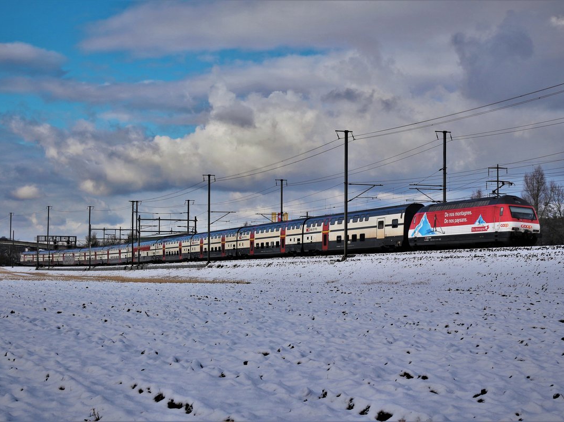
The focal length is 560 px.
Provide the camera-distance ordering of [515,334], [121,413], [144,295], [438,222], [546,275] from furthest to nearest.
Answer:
[438,222], [546,275], [144,295], [515,334], [121,413]

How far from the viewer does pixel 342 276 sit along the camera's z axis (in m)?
40.1

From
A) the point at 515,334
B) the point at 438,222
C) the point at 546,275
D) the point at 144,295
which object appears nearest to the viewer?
the point at 515,334

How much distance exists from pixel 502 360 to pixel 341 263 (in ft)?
107

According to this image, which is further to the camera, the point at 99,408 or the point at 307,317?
the point at 307,317

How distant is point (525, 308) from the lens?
18926 millimetres

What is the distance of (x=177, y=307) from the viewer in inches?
728

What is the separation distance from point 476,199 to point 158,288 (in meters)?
25.5

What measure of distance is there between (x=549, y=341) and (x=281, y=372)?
732cm

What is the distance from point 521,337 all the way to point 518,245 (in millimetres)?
27104

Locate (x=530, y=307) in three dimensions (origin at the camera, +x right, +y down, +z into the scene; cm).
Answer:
(866, 336, 1931)

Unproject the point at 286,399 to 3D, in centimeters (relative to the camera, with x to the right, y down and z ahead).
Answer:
(7, 327, 969)

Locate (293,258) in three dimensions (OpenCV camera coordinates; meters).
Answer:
(1.12, 4.74, 55.96)

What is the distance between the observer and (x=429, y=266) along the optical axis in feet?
122

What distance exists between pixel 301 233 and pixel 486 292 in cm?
3533

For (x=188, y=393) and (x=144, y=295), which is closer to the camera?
(x=188, y=393)

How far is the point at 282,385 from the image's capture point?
10321 mm

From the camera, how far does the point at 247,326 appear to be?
15.2 meters

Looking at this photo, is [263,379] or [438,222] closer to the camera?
[263,379]

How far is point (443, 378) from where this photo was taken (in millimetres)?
10874

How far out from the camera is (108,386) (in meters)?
10.0

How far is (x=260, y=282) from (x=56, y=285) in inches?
567

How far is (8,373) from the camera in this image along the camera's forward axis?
411 inches
